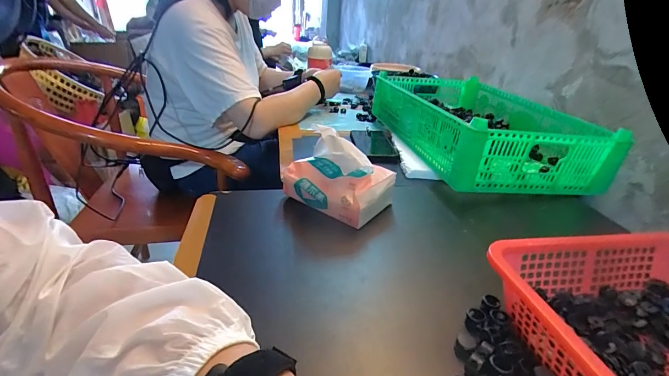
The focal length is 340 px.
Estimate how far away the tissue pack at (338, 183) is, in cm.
46.6
